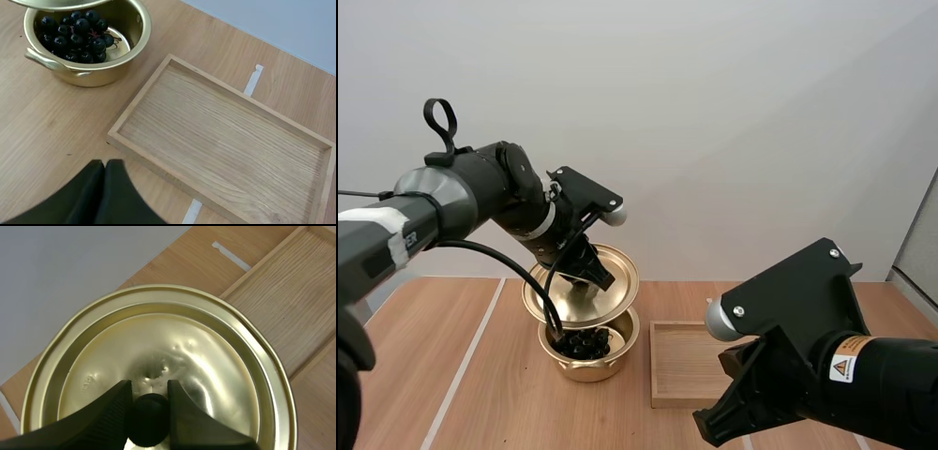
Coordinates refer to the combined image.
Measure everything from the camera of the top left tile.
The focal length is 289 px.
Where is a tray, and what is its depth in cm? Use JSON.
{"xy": [219, 135], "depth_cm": 38.3}
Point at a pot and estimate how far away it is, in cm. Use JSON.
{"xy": [85, 72], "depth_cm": 34.9}
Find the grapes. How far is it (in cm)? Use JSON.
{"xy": [78, 36], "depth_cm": 38.2}
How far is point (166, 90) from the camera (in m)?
0.411
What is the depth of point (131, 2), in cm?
41.0
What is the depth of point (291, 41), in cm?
47.7
